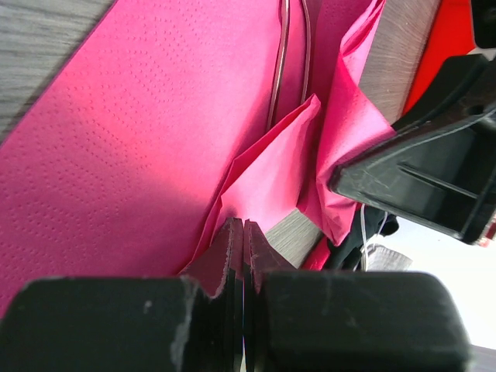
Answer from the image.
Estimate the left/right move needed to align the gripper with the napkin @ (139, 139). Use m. left 0.031
